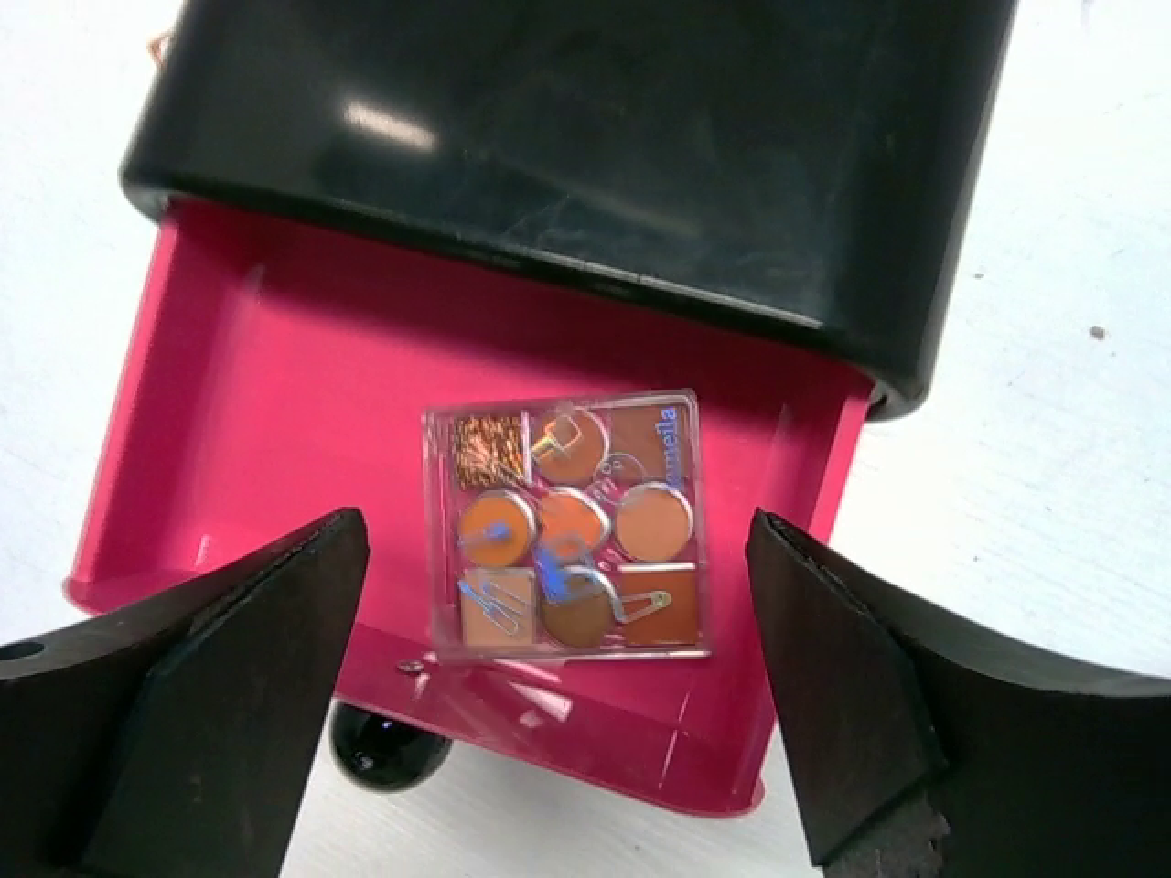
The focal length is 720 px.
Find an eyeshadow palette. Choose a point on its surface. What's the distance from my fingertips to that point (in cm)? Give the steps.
Where the fingertips would meet: pixel (555, 529), depth ≈ 14.9 cm
Eyeshadow palette: pixel (562, 502), depth ≈ 18.8 cm
Ahead = object depth − fingertip depth = 18.8 − 14.9 = 3.9 cm
Right of the fingertips ≈ 0.0 cm
Down from the fingertips ≈ -0.3 cm
Straight-line distance = √(ahead² + right² + down²) = √(3.9² + 0.0² + (-0.3)²) = 3.9 cm
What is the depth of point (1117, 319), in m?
0.310
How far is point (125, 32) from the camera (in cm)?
37.0
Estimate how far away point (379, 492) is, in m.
0.200
